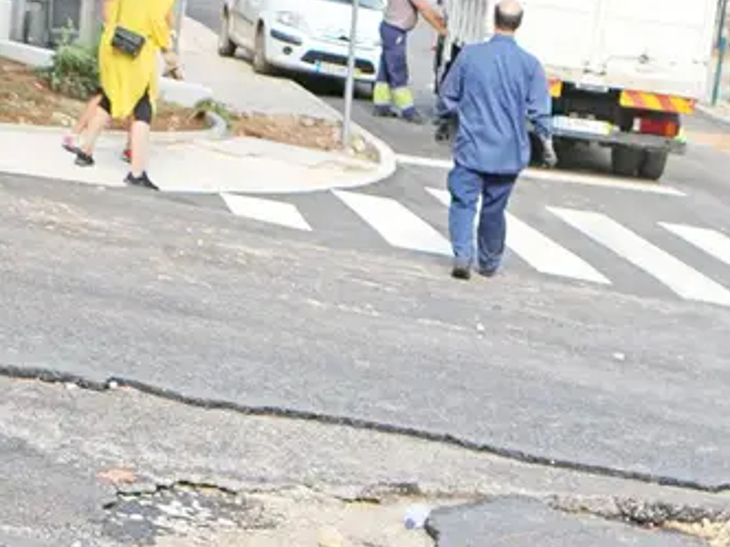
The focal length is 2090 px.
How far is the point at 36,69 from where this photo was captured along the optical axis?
61.1 ft

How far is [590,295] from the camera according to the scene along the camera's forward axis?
12936 millimetres

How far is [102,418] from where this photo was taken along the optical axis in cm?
801

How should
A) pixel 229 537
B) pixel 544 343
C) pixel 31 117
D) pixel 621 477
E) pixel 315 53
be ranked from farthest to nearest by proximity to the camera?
pixel 315 53 > pixel 31 117 > pixel 544 343 > pixel 621 477 > pixel 229 537

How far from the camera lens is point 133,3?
13.7 m

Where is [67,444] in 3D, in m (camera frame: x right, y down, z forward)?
(-1.06, 0.61, 7.58)

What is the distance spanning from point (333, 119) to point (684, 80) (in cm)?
337

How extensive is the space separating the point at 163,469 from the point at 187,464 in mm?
126

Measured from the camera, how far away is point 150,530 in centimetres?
683

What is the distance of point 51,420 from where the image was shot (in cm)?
785

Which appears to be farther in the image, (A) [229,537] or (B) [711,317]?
(B) [711,317]

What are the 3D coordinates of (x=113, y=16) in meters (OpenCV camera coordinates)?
(-1.65, -1.70, 13.97)

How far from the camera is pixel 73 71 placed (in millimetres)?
18214

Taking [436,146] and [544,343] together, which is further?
[436,146]

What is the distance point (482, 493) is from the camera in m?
7.88

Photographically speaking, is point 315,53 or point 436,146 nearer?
point 436,146

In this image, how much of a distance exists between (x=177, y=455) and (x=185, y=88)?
38.0ft

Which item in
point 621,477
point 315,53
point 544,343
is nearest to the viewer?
point 621,477

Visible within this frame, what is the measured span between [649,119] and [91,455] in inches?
505

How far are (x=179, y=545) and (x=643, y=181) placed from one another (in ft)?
44.5

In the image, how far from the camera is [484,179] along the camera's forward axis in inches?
499

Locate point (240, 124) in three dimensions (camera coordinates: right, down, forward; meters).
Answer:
(-1.09, -1.31, 18.52)

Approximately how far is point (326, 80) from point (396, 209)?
373 inches
